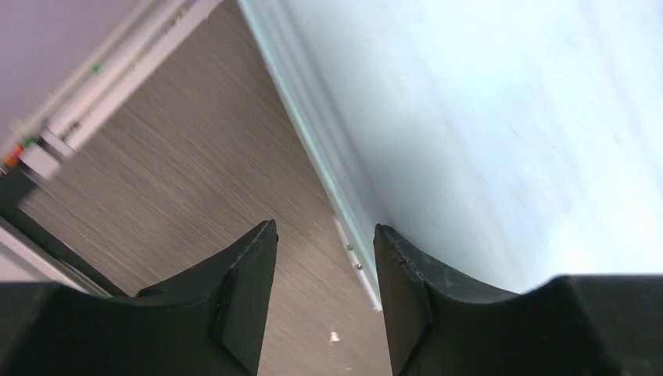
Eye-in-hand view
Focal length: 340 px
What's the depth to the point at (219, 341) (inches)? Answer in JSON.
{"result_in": 2.9}
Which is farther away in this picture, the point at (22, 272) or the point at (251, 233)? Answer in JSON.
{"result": "point at (22, 272)"}
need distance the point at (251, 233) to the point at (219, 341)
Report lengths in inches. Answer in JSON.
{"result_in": 2.2}
